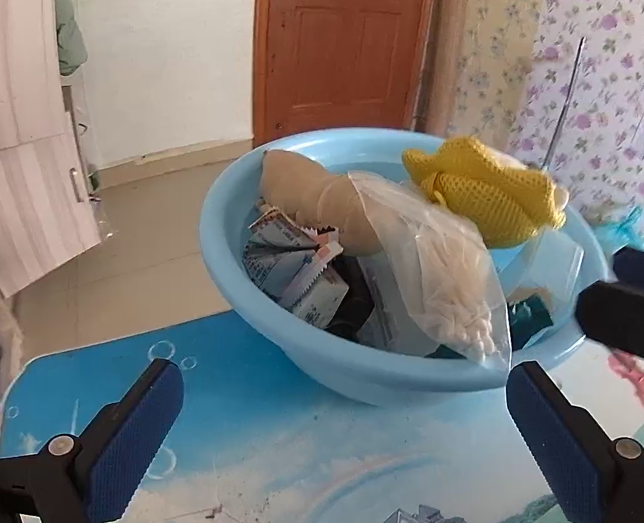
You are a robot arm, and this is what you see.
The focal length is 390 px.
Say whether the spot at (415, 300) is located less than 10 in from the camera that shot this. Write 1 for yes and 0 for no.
1
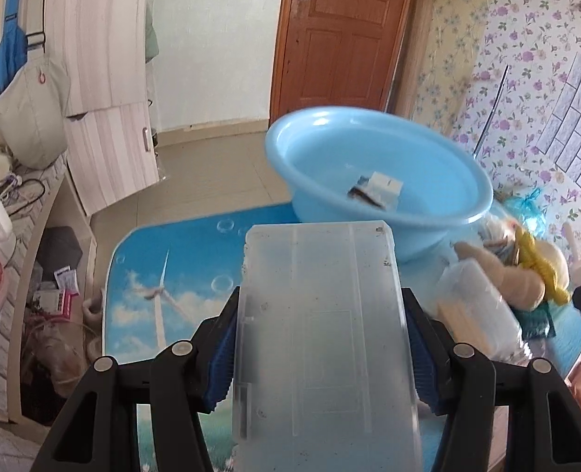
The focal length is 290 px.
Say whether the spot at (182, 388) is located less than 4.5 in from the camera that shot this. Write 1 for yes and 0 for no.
1
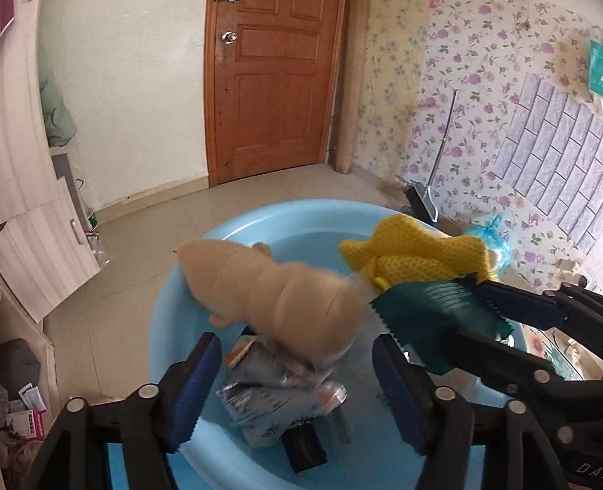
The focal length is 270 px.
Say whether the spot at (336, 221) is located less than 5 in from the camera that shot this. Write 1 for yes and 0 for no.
0
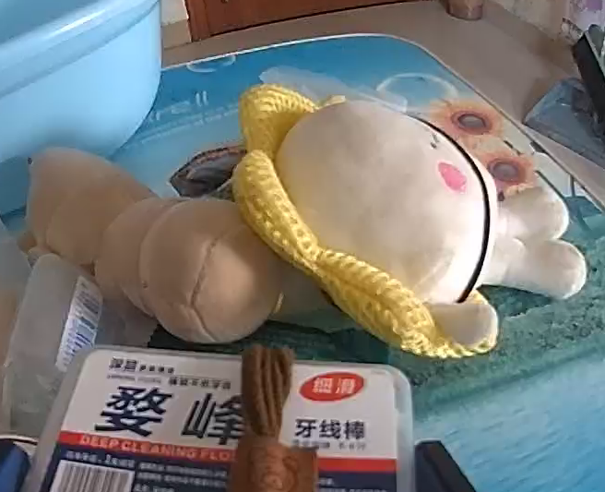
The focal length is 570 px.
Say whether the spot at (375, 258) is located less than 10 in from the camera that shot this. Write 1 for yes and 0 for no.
1
